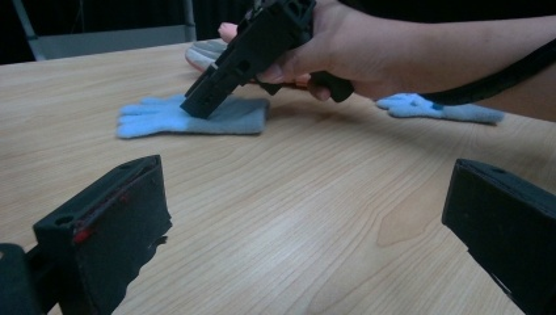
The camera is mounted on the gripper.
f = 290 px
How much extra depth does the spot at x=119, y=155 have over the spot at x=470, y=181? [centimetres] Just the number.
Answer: 14.1
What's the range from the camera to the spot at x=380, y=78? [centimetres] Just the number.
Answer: 23.0
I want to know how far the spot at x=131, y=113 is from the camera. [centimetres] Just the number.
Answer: 26.6
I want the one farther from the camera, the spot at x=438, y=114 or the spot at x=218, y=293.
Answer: spot at x=438, y=114
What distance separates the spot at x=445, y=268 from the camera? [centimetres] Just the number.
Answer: 15.2
